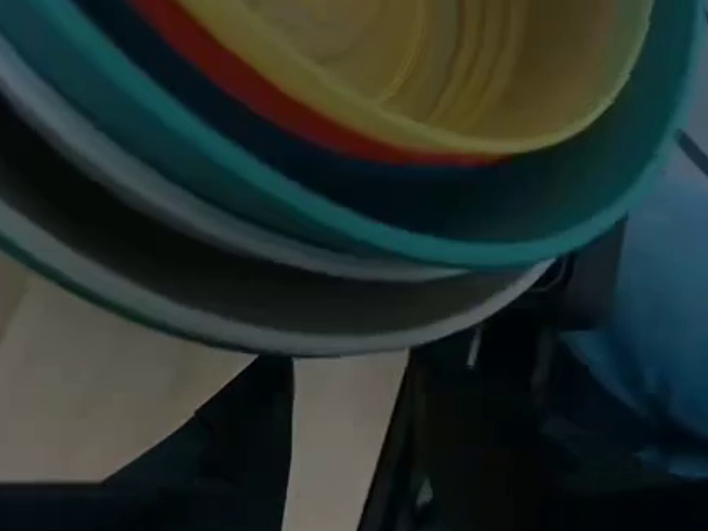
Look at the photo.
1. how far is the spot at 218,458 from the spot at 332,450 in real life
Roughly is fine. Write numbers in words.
Twelve centimetres
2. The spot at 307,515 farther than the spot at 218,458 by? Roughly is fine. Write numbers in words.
Eleven centimetres
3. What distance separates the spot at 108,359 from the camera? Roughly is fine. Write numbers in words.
Fourteen centimetres
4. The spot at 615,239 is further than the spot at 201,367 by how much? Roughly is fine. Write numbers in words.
Three centimetres
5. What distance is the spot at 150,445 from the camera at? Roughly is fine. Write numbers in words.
Fourteen centimetres
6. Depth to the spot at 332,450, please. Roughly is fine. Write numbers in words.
Seventeen centimetres
